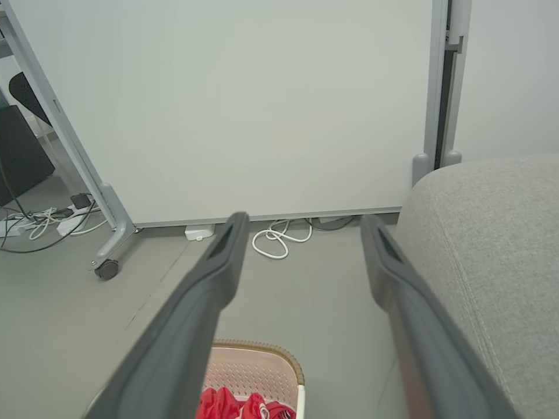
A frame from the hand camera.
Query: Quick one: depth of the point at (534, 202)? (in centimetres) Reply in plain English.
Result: The z-distance from the camera to the point at (534, 202) is 28.2cm.
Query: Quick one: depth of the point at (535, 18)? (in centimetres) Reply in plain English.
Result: The z-distance from the camera to the point at (535, 18) is 48.3cm.
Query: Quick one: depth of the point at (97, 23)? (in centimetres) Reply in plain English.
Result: The z-distance from the camera to the point at (97, 23) is 67.0cm.
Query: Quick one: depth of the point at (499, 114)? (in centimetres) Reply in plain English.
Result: The z-distance from the camera to the point at (499, 114) is 59.6cm.
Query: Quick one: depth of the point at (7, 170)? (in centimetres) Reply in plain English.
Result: The z-distance from the camera to the point at (7, 170) is 171.3cm.
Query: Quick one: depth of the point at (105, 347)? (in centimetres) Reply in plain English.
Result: The z-distance from the camera to the point at (105, 347) is 69.9cm.
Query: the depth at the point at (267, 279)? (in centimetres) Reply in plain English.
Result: The point at (267, 279) appears at a camera distance of 77.7cm.
